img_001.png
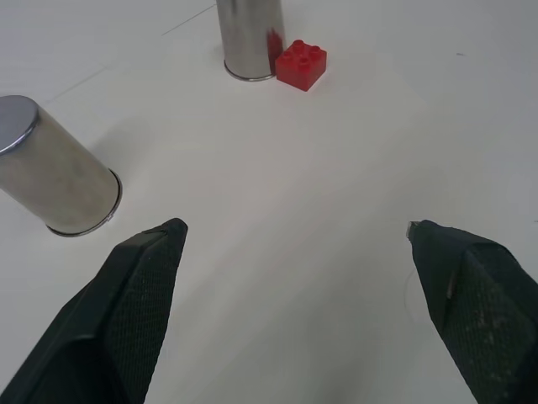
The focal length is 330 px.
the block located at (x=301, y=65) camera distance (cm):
24.8
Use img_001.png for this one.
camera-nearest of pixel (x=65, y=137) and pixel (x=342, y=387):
pixel (x=342, y=387)
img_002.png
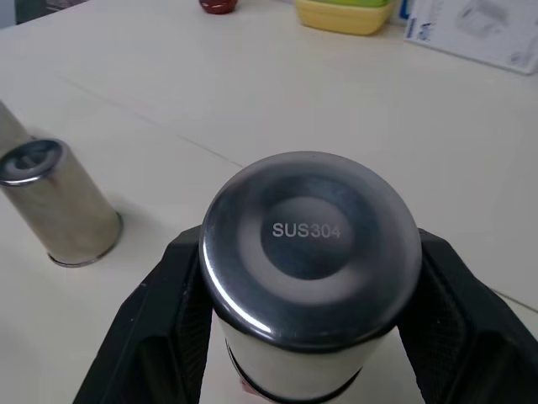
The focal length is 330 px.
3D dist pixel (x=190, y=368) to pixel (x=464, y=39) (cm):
50.2
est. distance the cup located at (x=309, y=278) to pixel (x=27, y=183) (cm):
18.9
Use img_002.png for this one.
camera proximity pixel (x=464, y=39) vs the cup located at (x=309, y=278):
cup located at (x=309, y=278)
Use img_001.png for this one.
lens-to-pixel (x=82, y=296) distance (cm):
6.2
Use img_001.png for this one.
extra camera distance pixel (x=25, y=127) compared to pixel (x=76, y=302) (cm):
10.6
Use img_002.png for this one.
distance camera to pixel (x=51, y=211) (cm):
20.2
